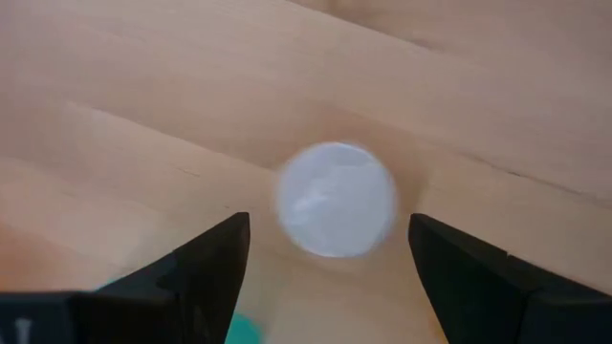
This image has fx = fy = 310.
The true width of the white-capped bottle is 5 cm.
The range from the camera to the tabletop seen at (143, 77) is 19 cm.
